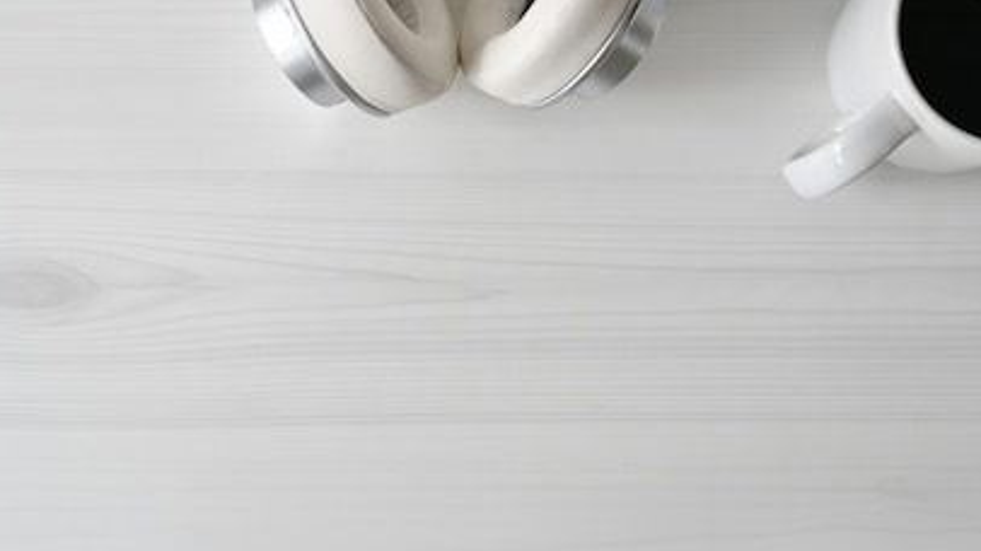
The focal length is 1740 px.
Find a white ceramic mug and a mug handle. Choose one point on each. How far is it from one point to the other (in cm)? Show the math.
White ceramic mug: pixel (914, 117), depth ≈ 56.3 cm
Mug handle: pixel (849, 148), depth ≈ 56.3 cm
Offset in the image plane ≈ 2.3 cm
Depth offset = 56.3 - 56.3 = 0.0 cm
Total distance = sqrt(offset in the image plane^2 + depth offset^2) = sqrt(2.3^2 + 0.0^2) = 2.3 cm
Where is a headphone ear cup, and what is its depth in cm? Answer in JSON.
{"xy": [366, 1], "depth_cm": 53.9}
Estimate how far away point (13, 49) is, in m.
0.602
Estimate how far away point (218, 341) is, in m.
0.605
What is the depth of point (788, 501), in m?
0.614
